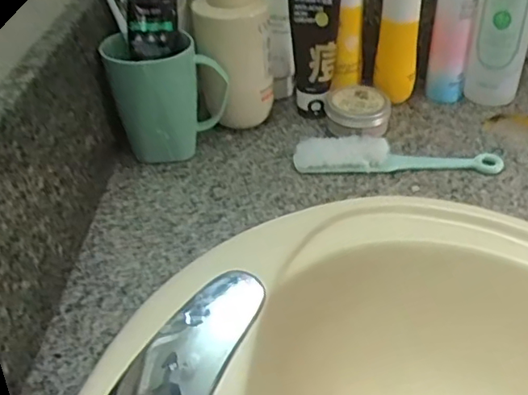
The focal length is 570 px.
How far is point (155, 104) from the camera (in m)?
0.52
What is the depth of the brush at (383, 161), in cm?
57.7
